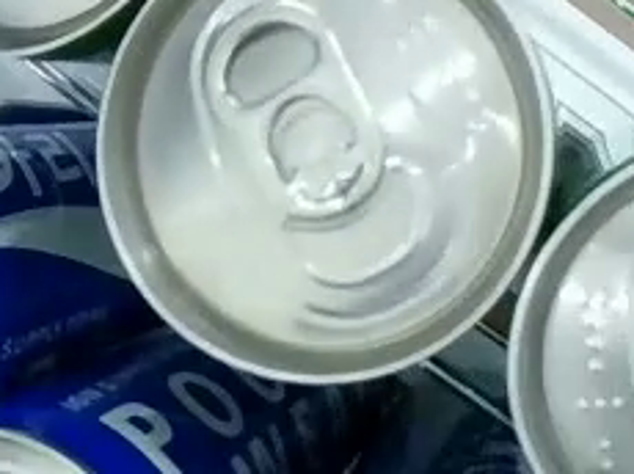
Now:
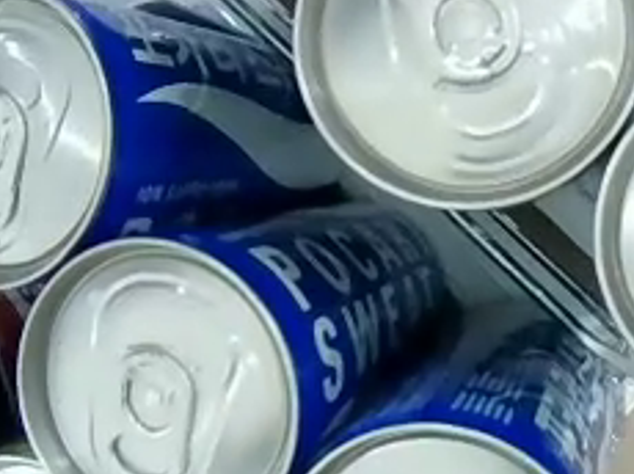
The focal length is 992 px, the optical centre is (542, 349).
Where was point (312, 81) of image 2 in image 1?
[131, 236]
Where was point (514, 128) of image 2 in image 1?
[388, 269]
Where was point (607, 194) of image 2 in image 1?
[521, 342]
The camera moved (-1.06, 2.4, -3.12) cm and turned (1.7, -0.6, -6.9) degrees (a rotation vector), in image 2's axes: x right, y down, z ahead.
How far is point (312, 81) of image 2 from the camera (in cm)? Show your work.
In image 1: (131, 236)
Lens distortion: too large to triangulate
Depth: about 14.0 cm
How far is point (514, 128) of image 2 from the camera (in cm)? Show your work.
In image 1: (388, 269)
Lens distortion: small
With the camera's turn undone = (388, 269) rotated by (-1.7, 0.6, 6.9) degrees = (408, 281)
Parallax in y = 281 - 128 = 153 px
Pixels from centre = 281 - 349 = -68 px
Depth = (focal length * move down - pixels from centre * move ahead) / parallax = (992 * 2.4 - (-68) * (-3.12)) / 153 = (2380.8 - 212.16) / 153 = 2168.64 / 153 = 14.2 cm
